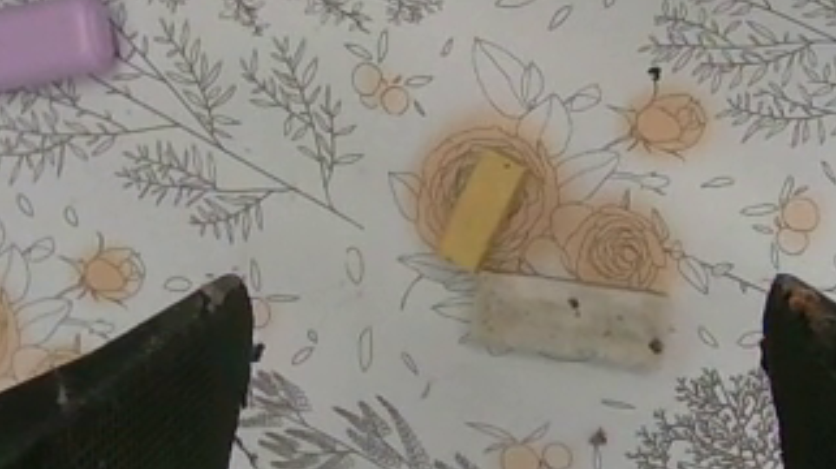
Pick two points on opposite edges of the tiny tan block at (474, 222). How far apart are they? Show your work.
Physical span ~ 3.2 cm
Opposite edges: (454, 264), (506, 159)
Apparent span = sqrt((506 - 454)**2 + (264 - 159)**2) = 117 px
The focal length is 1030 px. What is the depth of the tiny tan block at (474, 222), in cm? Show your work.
Depth = focal length * physical span / apparent span = 1030 * 3.2 / 117 = 28.2 cm
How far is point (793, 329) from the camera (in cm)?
13.4
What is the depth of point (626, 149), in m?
0.291
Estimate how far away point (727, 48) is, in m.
0.287
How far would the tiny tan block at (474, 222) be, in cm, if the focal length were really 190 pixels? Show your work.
Depth = focal length * physical span / apparent span = 190 * 3.2 / 117 = 5.2 cm
